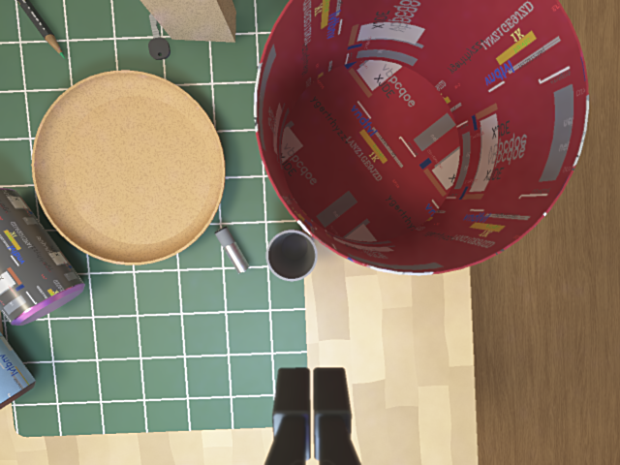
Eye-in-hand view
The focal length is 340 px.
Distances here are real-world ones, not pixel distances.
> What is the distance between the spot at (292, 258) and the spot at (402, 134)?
17.2 cm
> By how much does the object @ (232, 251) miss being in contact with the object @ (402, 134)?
7.5 cm
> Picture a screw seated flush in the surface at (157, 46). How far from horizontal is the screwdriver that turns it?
90°
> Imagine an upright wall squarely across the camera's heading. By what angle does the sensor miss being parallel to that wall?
85°
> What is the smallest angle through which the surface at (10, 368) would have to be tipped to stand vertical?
3°
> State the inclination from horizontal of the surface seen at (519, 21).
90°
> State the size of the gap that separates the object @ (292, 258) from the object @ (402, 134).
0.9 cm
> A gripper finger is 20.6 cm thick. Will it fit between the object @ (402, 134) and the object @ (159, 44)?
no
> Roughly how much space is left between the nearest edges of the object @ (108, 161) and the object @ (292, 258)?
6.6 cm
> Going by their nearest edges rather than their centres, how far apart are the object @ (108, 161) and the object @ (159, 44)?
2.6 cm
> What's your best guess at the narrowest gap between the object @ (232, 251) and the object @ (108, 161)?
1.0 cm
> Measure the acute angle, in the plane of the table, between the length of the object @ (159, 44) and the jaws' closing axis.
81°
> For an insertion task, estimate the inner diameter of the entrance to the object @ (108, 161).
18.6 cm
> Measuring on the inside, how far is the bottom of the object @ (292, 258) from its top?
6.4 cm
